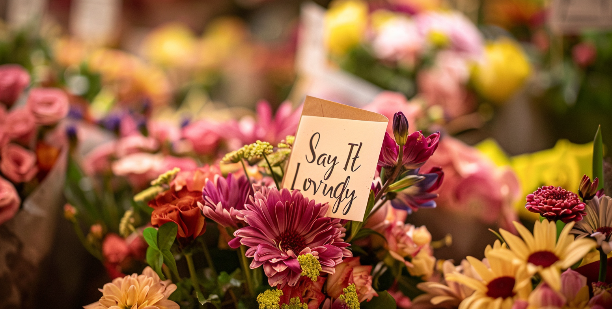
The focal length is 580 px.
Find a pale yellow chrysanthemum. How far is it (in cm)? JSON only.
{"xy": [544, 250], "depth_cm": 40.3}
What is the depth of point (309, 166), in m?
0.457
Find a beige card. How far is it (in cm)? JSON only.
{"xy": [335, 157], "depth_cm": 45.3}
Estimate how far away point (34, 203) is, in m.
0.587
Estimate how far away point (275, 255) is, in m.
0.410
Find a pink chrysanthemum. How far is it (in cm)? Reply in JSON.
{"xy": [289, 235], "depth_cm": 43.1}
